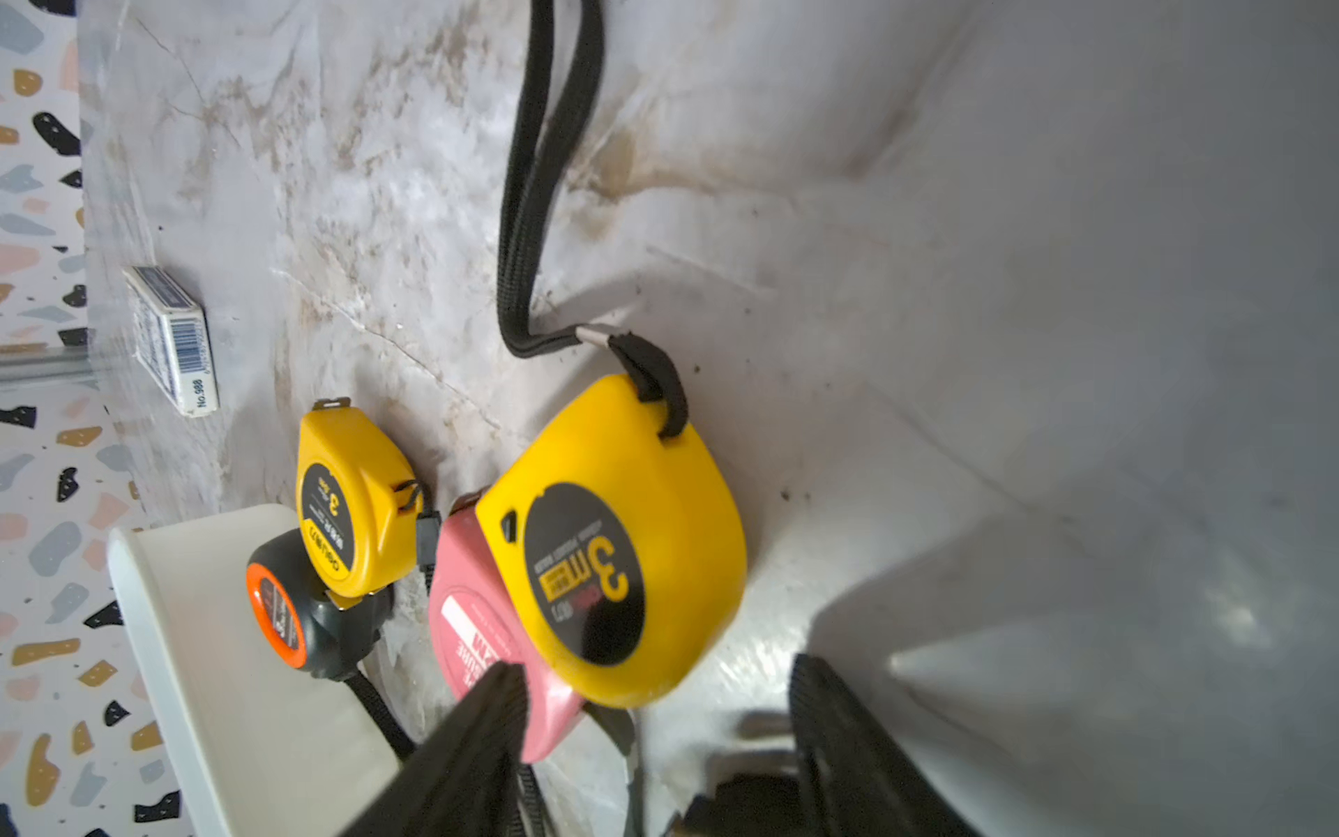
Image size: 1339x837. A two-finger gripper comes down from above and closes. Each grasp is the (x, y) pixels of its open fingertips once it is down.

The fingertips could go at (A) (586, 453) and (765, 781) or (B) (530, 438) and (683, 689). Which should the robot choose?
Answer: B

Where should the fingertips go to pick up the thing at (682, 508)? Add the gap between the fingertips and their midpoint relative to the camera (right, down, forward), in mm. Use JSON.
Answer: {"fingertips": [[561, 373], [742, 693]], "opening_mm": 77, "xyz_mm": [-3, 23, 106]}

